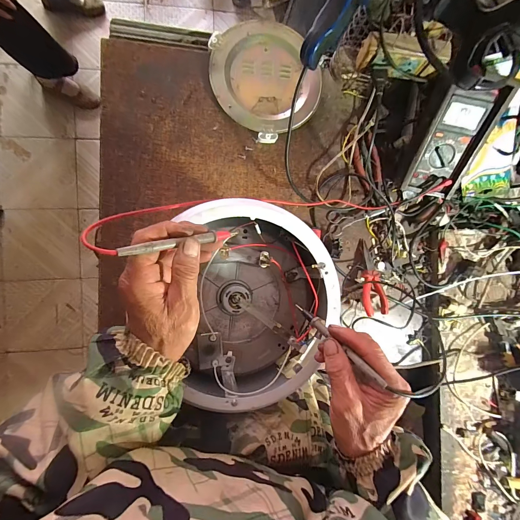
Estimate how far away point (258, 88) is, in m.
0.515
